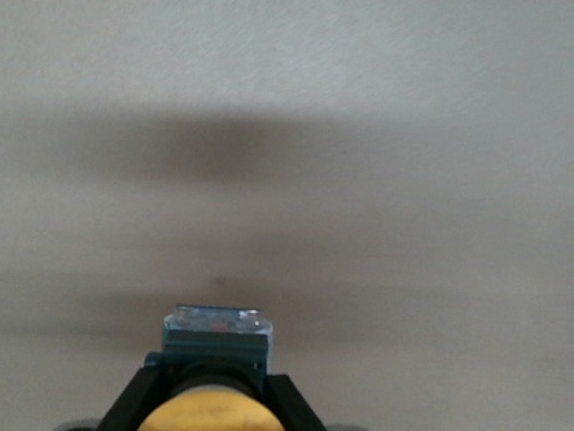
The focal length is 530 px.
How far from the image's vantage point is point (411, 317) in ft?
0.844

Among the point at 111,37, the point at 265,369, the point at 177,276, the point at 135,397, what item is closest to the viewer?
the point at 135,397

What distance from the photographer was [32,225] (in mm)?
236

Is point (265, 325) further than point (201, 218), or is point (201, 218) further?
point (201, 218)

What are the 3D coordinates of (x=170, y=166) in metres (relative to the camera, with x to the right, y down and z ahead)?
(-0.052, -0.022, 0.235)

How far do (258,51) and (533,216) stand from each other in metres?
0.146

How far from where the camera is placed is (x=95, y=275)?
0.795ft

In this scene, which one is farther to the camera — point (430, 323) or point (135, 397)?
point (430, 323)

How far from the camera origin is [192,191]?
23.8 centimetres

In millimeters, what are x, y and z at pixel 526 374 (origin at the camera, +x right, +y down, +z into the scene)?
(117, 78, 267)

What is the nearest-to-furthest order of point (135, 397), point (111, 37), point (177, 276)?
point (135, 397) < point (111, 37) < point (177, 276)

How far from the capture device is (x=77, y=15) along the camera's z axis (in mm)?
220

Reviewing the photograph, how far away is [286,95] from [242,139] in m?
0.027

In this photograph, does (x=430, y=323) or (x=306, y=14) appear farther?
(x=430, y=323)

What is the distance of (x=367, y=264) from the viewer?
0.250 meters

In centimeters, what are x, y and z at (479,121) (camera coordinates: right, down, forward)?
(8.5, -4.2, 24.1)

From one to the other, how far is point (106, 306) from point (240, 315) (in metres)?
0.088

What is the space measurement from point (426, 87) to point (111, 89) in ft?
0.452

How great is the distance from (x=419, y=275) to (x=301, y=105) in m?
0.096

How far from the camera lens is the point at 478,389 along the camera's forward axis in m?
0.267

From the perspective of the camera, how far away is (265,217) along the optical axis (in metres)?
0.243

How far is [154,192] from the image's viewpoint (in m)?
0.237

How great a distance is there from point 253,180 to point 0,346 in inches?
5.71
